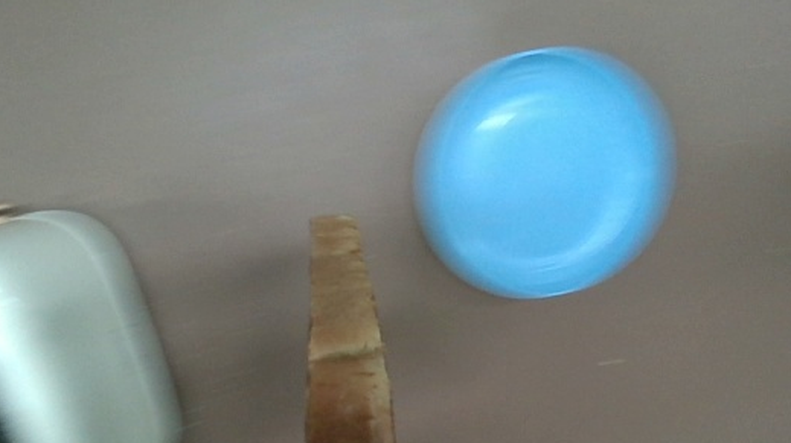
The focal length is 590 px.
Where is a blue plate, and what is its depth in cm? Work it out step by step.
Location: (544, 169)
Opposite edges: (544, 49), (544, 296)
Size in the image = 296 - 49 = 247 px
Real size ≈ 19.8 cm
Depth = focal length × real size / size in the image = 590 × 19.8 / 247 = 47.3 cm
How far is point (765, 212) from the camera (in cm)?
52.8
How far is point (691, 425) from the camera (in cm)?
57.1
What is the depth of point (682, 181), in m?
0.512
